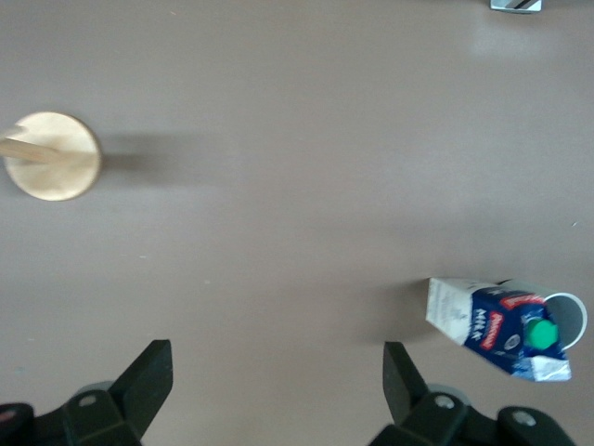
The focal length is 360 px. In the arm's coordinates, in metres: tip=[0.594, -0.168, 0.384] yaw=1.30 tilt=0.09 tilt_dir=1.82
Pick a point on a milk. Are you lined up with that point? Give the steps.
Milk: pixel (501, 327)
Spot straight below the gripper: (273, 257)
Gap right in the image ≈ 0.269 m
Gap up in the image ≈ -0.074 m
Image right, in the arm's axes = (cos(yaw), sin(yaw)) = (cos(1.30), sin(1.30)) = (0.267, 0.964)
Image up, in the arm's axes = (-sin(yaw), cos(yaw)) = (-0.964, 0.267)
Move = gap right · image right + gap up · image up = 0.269 · (0.267, 0.964) + (-0.074) · (-0.964, 0.267) = (0.143, 0.240) m
Goal = tip + move = (0.594, -0.168) + (0.143, 0.240) = (0.737, 0.072) m
Distance to move = √(0.143² + 0.240²) = 0.279 m
Lined up (within 0.02 m)? 0.279 ≥ 0.02, so no
